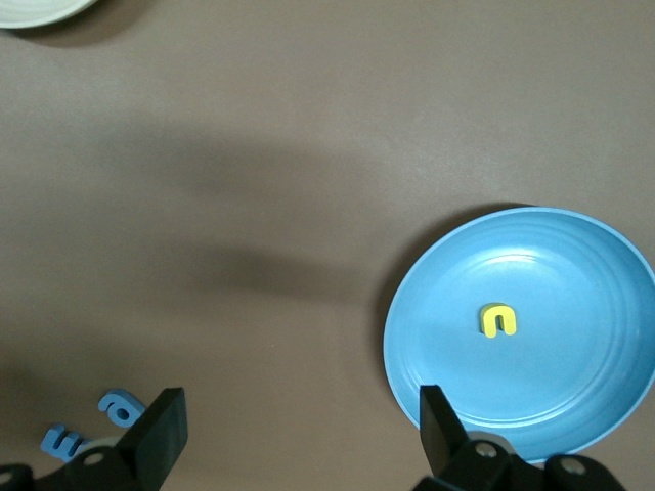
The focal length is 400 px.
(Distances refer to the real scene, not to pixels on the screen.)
line length the point at 422,342 to the point at 203,300	17.2 cm
line length the point at 430,450 to the point at 538,353	21.2 cm
line length the point at 153,385 to the point at 219,84	24.2 cm
the point at 153,385 depth from viewpoint	32.3 cm
